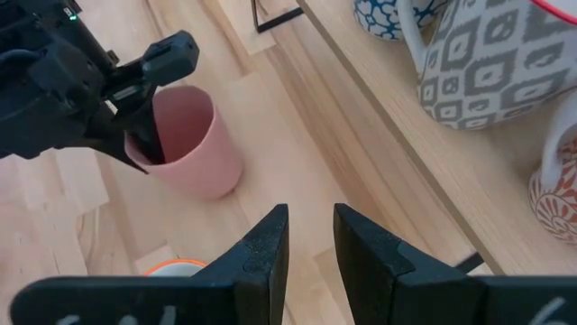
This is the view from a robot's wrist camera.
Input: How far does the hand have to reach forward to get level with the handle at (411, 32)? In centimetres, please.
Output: About 10.6 centimetres.
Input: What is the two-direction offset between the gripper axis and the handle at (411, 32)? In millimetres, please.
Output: Right: 69 millimetres, up: 70 millimetres.
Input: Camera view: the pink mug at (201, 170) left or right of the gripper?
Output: Left.
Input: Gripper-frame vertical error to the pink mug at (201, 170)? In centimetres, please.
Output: Down: 4.1 centimetres.
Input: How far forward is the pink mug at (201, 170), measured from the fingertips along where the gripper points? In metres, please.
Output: About 0.147 metres.
